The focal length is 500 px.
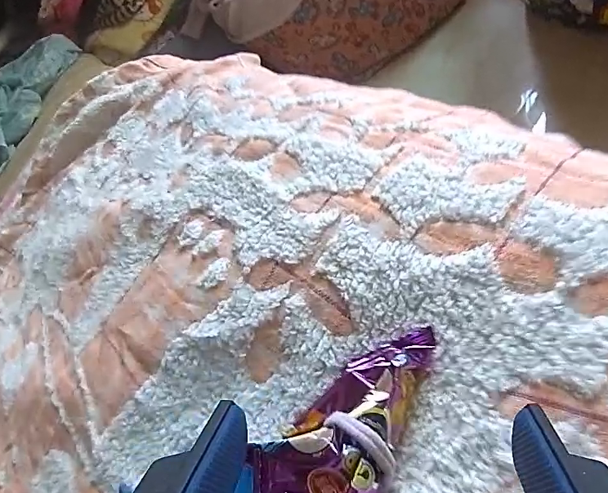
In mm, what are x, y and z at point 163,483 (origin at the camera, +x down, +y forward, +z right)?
(44, 86, -28)

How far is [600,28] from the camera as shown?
80.1 centimetres

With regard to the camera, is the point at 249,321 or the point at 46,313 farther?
the point at 46,313

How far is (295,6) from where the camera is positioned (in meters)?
1.015

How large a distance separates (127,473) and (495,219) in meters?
0.178

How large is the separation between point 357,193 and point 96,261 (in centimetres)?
18.8

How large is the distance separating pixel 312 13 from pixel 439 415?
106.6 centimetres

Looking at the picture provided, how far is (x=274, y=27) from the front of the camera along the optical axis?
1.071m

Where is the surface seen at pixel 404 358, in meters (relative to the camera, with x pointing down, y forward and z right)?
(0.034, 0.146, 0.030)

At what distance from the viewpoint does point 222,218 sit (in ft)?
0.760

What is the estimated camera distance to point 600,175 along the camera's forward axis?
0.513 ft

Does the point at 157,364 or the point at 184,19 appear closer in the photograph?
the point at 157,364

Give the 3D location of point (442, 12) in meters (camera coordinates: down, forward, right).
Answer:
(-0.593, 1.126, 0.324)

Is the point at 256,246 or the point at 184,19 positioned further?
the point at 184,19

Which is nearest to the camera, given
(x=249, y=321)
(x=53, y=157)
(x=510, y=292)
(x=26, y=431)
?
(x=510, y=292)

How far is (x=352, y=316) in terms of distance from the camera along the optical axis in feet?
0.554

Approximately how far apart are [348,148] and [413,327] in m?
0.095

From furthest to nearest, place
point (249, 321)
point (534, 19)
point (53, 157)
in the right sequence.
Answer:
point (534, 19), point (53, 157), point (249, 321)

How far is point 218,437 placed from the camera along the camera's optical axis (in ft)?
0.334

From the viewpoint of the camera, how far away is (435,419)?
137 mm

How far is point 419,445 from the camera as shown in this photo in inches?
5.33

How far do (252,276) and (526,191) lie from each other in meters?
0.109

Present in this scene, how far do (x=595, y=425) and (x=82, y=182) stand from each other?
1.409 feet
